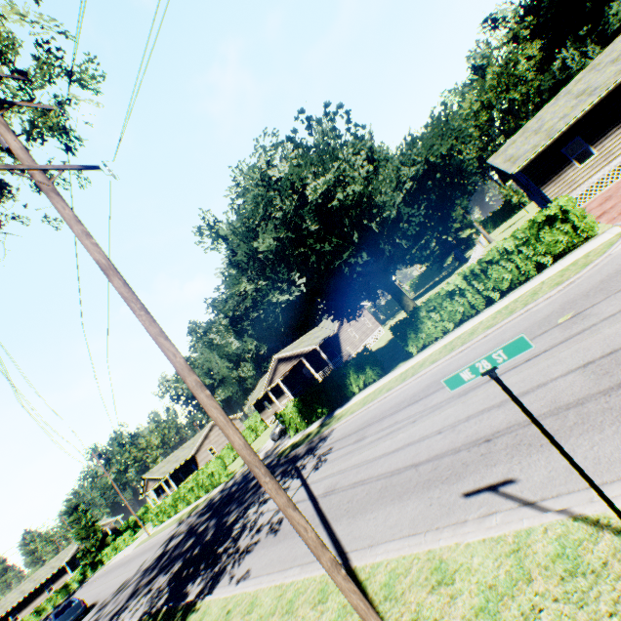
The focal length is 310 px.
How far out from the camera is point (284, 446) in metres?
22.5

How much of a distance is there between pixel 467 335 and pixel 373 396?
553 cm

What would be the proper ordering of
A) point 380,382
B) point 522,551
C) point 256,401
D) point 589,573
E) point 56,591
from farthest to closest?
1. point 56,591
2. point 256,401
3. point 380,382
4. point 522,551
5. point 589,573

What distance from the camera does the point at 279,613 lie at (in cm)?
625

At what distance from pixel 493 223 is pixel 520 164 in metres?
49.2

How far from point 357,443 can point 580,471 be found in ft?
31.1

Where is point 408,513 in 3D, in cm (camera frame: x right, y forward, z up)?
(195, 623, -403)

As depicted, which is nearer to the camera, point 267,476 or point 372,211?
point 267,476

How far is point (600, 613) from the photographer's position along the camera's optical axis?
285 centimetres

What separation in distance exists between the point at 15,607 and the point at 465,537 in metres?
86.5

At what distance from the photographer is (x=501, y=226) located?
5883 centimetres

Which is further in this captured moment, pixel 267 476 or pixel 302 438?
pixel 302 438

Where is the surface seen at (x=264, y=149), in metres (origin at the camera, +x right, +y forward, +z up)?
(-2.24, 15.03, 7.74)

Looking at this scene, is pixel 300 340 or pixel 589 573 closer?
pixel 589 573

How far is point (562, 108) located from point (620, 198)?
364 inches

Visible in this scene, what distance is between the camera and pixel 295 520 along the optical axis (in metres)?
4.38

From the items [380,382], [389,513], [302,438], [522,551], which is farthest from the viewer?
[302,438]

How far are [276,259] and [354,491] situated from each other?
1061 cm

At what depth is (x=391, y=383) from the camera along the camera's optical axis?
15841mm

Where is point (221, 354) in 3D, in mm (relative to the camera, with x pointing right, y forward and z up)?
(-22778, 79660, -11309)

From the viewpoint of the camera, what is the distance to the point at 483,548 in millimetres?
4241

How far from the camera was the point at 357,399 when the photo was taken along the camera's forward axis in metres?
18.2

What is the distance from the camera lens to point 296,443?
2026cm
